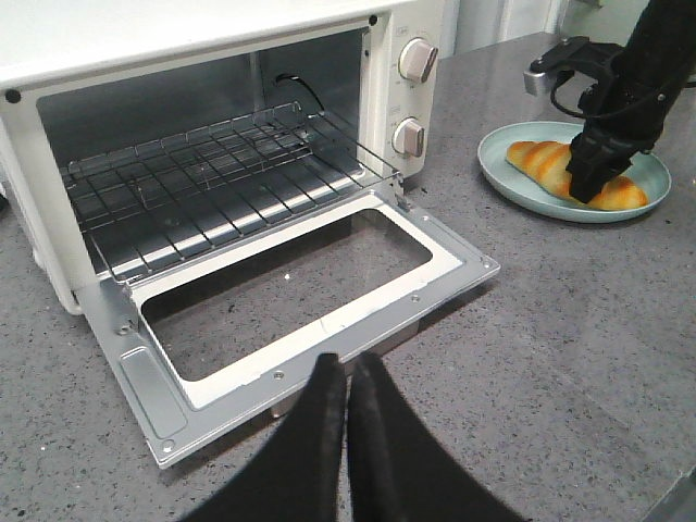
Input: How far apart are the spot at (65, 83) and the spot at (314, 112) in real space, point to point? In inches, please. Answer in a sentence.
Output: As the crow flies, the spot at (65, 83) to the spot at (314, 112) is 10.9 inches.
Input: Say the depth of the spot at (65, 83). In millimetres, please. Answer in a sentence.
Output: The camera sees the spot at (65, 83) at a depth of 318 millimetres.
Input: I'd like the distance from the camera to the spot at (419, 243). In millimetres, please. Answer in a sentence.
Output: The spot at (419, 243) has a depth from the camera of 461 millimetres.
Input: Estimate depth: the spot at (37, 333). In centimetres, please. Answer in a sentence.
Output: The camera is separated from the spot at (37, 333) by 41.4 centimetres.
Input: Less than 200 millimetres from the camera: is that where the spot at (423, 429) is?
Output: yes
